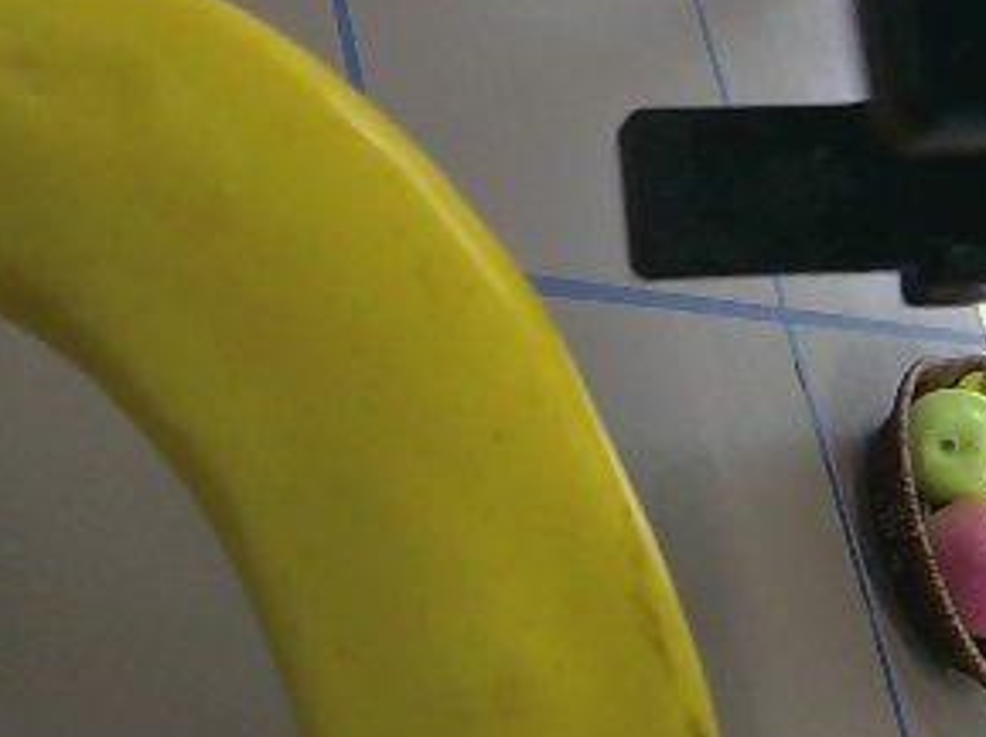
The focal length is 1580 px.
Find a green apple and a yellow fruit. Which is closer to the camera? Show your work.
Green apple: pixel (957, 431), depth ≈ 101.8 cm
Yellow fruit: pixel (8, 110), depth ≈ 14.7 cm
Depths: 14.7 < 101.8
Answer: yellow fruit
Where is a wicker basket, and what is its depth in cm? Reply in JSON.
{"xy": [895, 510], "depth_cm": 98.2}
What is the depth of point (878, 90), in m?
0.123
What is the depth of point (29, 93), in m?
0.148
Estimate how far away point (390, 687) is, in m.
0.137
